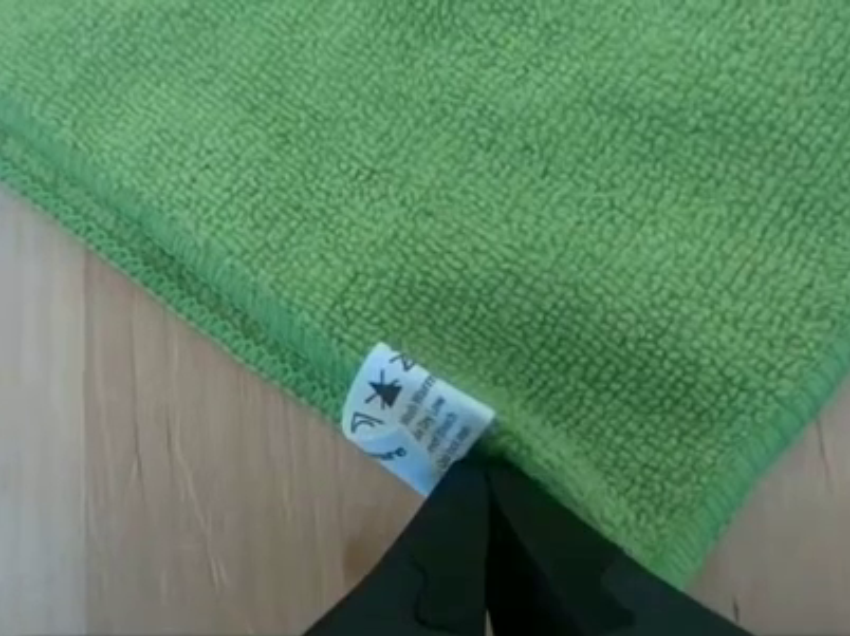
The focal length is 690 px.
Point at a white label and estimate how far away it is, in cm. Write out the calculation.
Position in the image: (415, 421)
Edge pixels: (356, 378), (462, 456)
Span in the image = √((462 - 356)² + (456 - 378)²) = 132 px
True span ≈ 2.0 cm
Depth = focal length × true span / span in the image = 690 × 2.0 / 132 = 10.5 cm
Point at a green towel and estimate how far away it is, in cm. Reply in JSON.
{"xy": [616, 199], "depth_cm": 10.4}
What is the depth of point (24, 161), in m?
0.12
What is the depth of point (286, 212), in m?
0.11
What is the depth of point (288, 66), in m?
0.12
